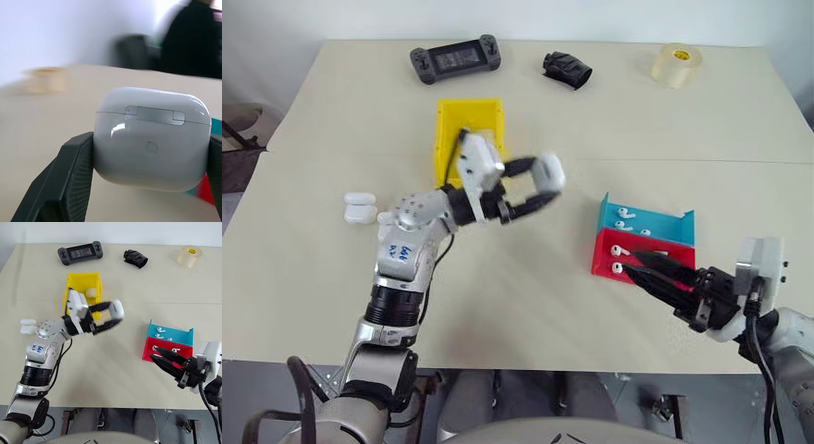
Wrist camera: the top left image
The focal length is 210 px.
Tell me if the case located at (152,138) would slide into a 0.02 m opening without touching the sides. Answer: No.
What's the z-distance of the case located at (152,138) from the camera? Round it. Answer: Approx. 9 cm.
